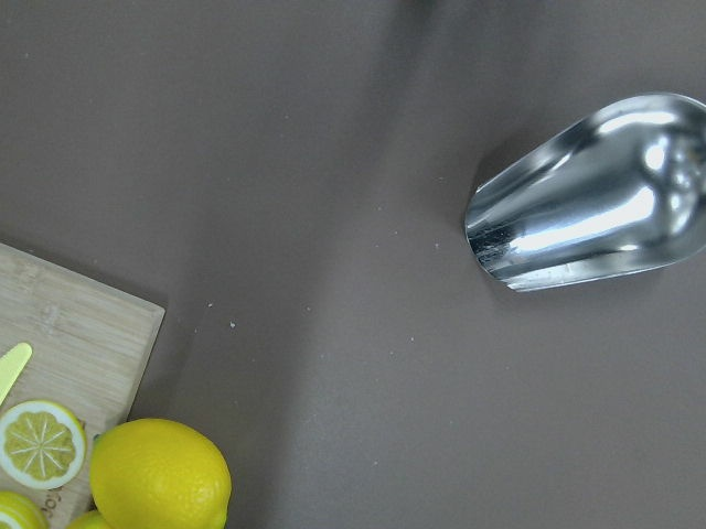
How far is point column 547, row 271 from me, looking through this camera?
(A) 0.311 m
(B) 0.483 m
(C) 0.130 m
(D) 0.201 m
Answer: (A)
How far does point column 626, row 357 lie from the point of view of this shot?
(A) 0.330 m
(B) 0.197 m
(C) 0.118 m
(D) 0.071 m
Answer: (A)
Point column 285, row 327 — depth?
(A) 0.980 m
(B) 0.574 m
(C) 0.336 m
Answer: (C)
Compute the norm of the vector from point column 626, row 357 to point column 547, row 271.
(A) 0.083 m
(B) 0.042 m
(C) 0.011 m
(D) 0.022 m
Answer: (A)
Depth reading at point column 446, row 358?
(A) 0.334 m
(B) 0.217 m
(C) 0.141 m
Answer: (A)
